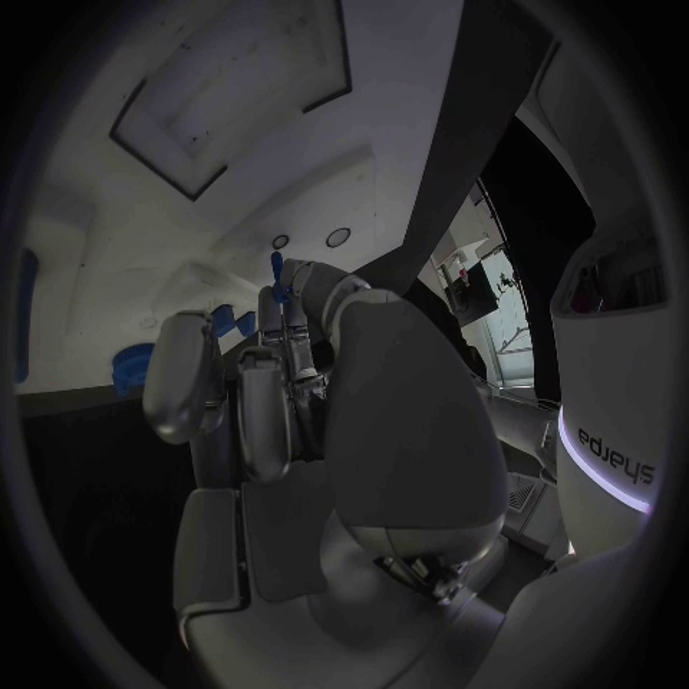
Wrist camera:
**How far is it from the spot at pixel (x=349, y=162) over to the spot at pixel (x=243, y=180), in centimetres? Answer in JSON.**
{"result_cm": 5.7}

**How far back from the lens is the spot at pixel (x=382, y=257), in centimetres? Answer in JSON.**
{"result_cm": 25.7}

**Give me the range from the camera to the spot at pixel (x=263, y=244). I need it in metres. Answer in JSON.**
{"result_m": 0.117}

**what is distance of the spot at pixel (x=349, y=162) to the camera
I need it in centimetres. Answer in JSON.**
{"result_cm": 9.0}

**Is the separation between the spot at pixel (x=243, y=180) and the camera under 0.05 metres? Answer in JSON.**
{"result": false}

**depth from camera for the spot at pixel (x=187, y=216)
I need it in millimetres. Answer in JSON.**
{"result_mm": 70}

